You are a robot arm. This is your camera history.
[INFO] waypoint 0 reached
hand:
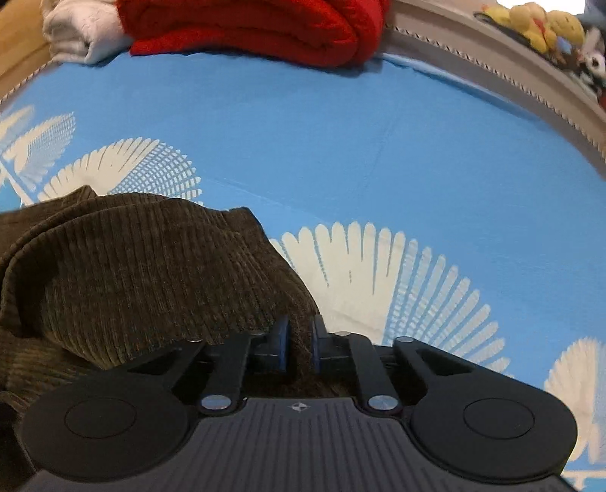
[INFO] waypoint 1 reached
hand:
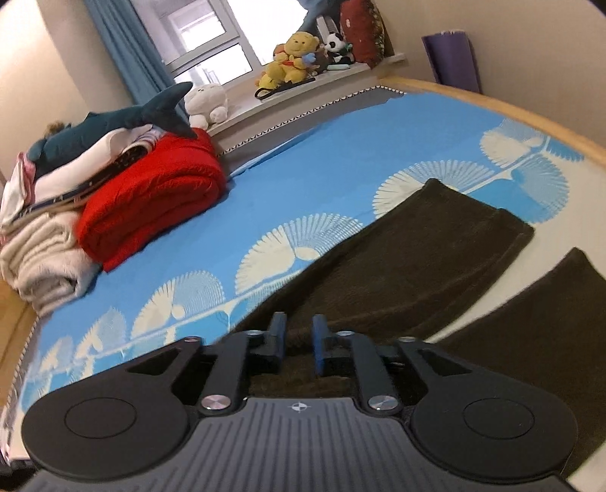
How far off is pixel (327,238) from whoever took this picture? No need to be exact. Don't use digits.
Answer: Five hundred forty millimetres.
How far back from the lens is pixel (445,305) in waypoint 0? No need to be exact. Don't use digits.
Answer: Two hundred five millimetres.
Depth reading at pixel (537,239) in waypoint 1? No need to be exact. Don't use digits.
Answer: Three hundred twenty-six millimetres.
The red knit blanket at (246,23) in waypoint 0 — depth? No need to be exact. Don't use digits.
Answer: Three hundred seventy-nine millimetres.
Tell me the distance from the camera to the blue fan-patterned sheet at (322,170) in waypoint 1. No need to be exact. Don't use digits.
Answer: Seven hundred forty-six millimetres.
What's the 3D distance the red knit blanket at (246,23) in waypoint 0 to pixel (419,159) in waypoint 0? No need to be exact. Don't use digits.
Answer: Four hundred millimetres.
